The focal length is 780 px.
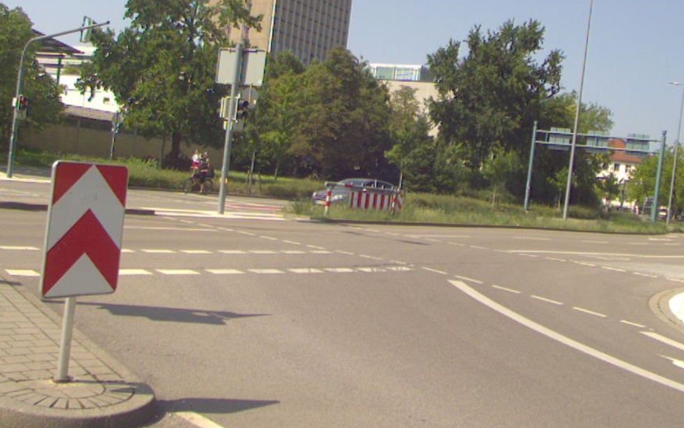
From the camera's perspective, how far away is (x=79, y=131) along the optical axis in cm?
5426

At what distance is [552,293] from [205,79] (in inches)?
1386

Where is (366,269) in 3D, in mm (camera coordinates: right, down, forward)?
(381, 821, 12178)

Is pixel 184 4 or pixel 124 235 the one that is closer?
pixel 124 235

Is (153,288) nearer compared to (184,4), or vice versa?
(153,288)

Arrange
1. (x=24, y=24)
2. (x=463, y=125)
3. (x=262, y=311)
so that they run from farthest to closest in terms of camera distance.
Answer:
(x=463, y=125)
(x=24, y=24)
(x=262, y=311)

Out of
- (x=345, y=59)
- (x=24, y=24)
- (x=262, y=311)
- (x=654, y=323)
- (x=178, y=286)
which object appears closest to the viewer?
(x=262, y=311)

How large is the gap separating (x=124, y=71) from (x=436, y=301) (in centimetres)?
3911

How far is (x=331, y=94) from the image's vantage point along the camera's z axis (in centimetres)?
6258

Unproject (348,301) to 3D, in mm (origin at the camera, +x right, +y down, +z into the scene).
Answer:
(78, 1007, 9349)

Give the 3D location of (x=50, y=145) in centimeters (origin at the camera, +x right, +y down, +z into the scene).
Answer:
(-1957, -446, 5237)

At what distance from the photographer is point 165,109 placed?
45.2m

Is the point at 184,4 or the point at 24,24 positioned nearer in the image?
the point at 24,24

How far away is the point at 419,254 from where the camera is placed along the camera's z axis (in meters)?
15.4

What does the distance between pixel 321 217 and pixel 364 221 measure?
5.91 feet

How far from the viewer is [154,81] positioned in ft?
147

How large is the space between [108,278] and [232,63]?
17.8 m

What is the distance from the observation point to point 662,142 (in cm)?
6179

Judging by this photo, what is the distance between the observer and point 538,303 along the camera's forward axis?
445 inches

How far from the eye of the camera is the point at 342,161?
6497 centimetres

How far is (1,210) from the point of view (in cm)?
1515

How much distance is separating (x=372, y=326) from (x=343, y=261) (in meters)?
4.62

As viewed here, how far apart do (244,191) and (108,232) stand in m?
35.3
